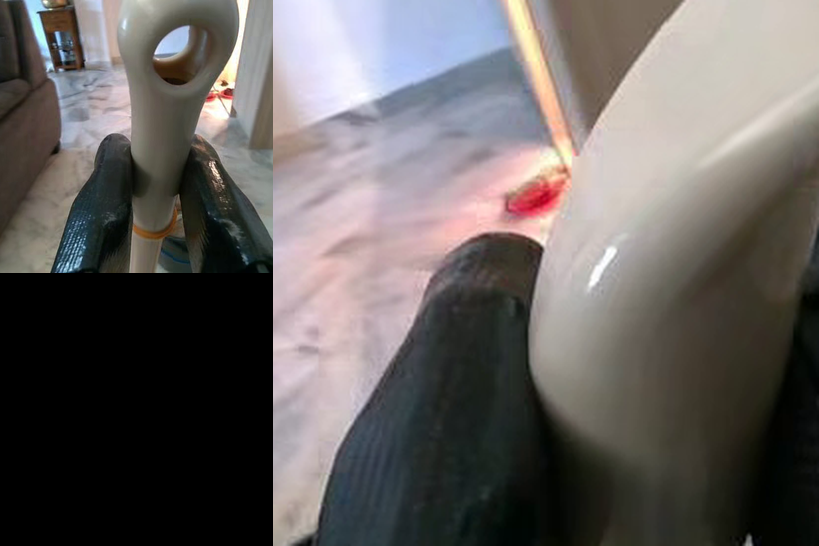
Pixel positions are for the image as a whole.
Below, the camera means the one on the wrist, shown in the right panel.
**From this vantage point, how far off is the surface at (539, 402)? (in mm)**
68 mm.

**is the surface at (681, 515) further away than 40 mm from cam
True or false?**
True.

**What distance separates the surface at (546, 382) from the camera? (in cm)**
6.7 cm.

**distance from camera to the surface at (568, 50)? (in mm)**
1060 mm.

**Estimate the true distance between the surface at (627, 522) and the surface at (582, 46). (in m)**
1.034 m.

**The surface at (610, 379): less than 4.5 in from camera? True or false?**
True.

